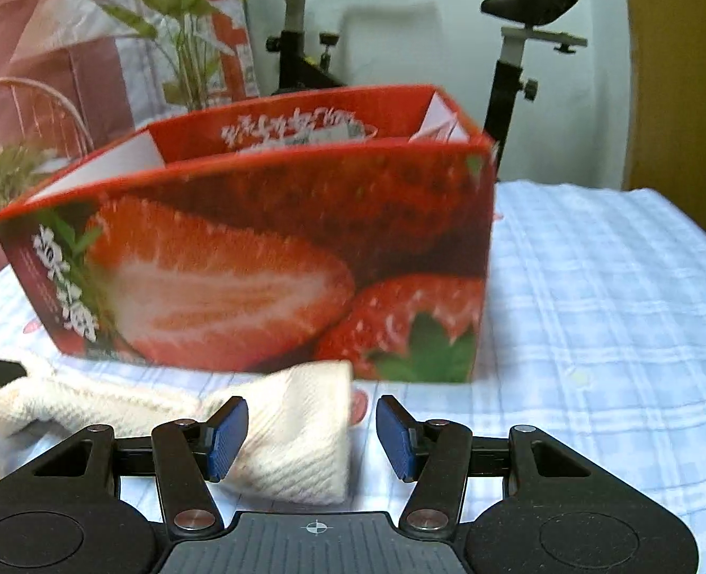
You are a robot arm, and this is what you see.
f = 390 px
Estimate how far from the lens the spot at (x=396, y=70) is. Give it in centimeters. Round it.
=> about 112 cm
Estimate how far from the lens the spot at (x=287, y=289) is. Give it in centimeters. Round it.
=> about 18 cm
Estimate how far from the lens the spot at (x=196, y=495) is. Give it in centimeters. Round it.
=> about 6 cm
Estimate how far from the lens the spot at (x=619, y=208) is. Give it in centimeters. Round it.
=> about 38 cm
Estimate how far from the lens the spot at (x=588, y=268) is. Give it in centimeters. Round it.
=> about 28 cm
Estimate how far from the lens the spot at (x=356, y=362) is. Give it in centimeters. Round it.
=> about 21 cm
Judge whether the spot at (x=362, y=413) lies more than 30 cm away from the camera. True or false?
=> false
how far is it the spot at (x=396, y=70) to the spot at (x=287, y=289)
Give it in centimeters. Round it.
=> about 118 cm
